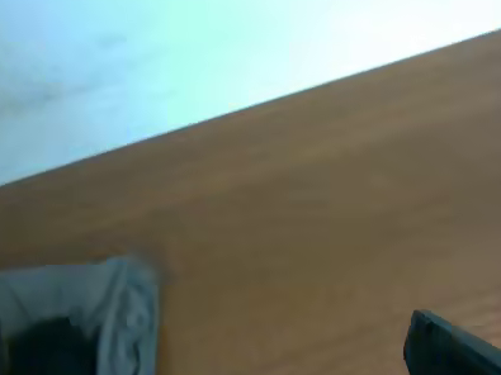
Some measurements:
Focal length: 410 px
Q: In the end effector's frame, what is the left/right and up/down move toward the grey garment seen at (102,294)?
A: Move the gripper 11.3 cm left and 21.9 cm down.
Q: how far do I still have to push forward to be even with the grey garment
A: Close to 27.1 cm.
